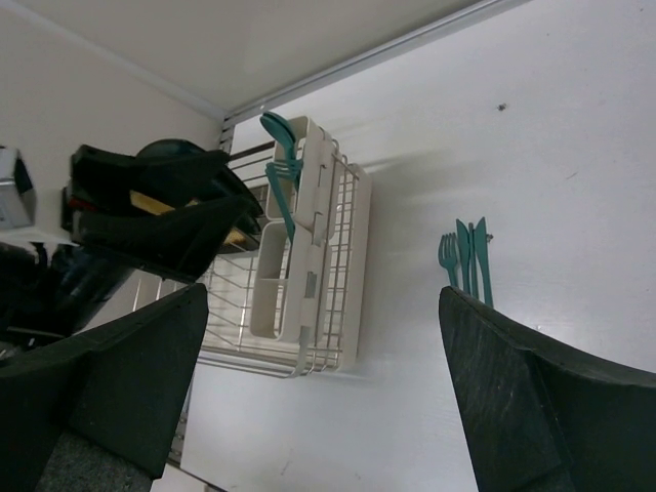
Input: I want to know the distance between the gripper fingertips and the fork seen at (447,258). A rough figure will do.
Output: Roughly 37 cm.
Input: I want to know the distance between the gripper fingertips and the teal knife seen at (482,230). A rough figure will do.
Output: Roughly 38 cm.
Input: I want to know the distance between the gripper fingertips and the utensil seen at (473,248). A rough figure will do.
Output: Roughly 37 cm.
